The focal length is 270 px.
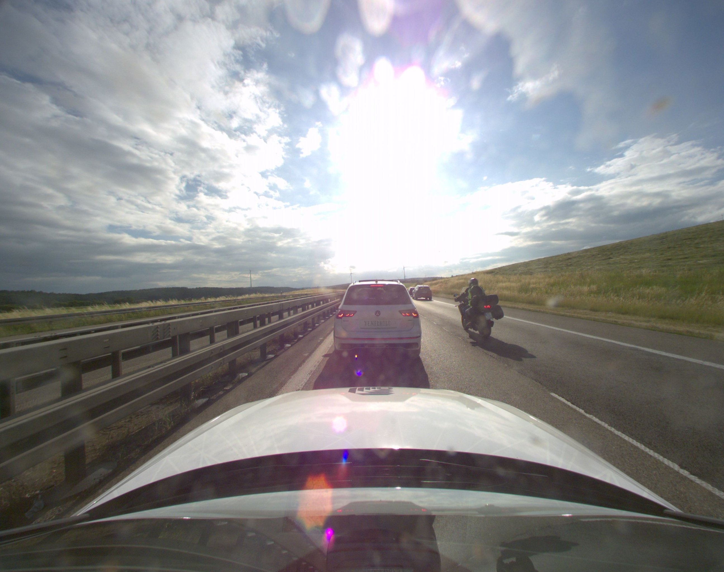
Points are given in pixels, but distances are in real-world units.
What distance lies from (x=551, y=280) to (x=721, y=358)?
2953 centimetres

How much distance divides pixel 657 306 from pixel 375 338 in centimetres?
1470

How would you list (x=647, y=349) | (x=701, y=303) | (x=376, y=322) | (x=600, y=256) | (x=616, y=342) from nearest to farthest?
1. (x=376, y=322)
2. (x=647, y=349)
3. (x=616, y=342)
4. (x=701, y=303)
5. (x=600, y=256)

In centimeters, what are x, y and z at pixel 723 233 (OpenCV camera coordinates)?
(5179, -736, 3933)

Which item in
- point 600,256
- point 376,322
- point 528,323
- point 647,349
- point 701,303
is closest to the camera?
point 376,322

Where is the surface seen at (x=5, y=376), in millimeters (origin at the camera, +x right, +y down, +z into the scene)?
(-7689, 1942, 5757)

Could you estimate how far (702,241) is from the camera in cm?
3804

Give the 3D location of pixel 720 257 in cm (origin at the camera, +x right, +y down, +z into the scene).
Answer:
(3324, -250, 2545)

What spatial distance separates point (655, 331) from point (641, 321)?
257 cm

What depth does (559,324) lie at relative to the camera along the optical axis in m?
10.5

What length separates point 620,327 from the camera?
9.58 m

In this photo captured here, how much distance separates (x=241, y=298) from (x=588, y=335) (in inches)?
1484

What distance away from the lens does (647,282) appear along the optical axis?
21233 mm

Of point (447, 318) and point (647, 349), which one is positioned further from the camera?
point (447, 318)

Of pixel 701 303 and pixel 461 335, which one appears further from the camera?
pixel 701 303

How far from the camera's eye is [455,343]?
7.05 m

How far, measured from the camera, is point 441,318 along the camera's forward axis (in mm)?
12365

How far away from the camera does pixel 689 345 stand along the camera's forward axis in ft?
21.9

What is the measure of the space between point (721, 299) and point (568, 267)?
37.7 meters

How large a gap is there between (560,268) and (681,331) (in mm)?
45999

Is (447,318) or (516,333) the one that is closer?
(516,333)

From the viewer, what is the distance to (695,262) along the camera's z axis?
1038 inches

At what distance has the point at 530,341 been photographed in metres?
7.09
